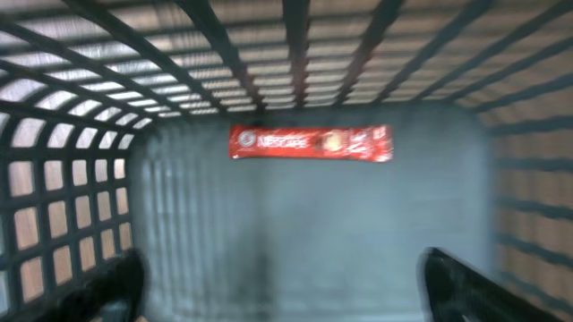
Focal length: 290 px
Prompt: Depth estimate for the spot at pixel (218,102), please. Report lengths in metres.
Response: 0.25 m.

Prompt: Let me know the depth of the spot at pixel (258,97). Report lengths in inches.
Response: 9 in.

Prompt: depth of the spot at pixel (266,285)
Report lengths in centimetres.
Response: 30 cm.

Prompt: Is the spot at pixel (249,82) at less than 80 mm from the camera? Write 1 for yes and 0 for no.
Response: 0

